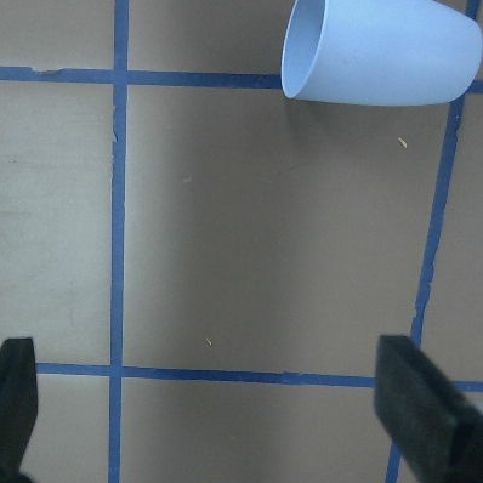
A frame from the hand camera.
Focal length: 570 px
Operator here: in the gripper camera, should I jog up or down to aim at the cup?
up
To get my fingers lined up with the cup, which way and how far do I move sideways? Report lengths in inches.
3.9 inches to the right
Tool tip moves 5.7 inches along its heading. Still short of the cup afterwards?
yes
